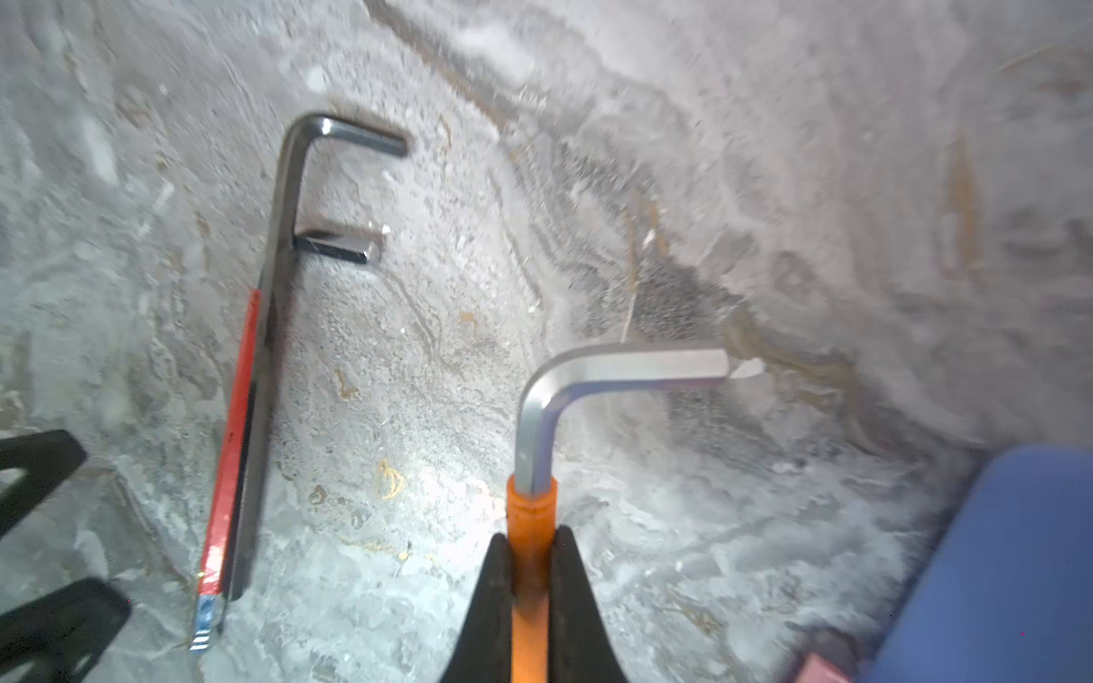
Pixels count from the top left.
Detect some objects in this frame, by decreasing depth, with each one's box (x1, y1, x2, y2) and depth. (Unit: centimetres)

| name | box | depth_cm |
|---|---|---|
| metal hex key | [190, 114, 408, 651] | 16.8 |
| metal hex key | [507, 344, 729, 683] | 8.2 |

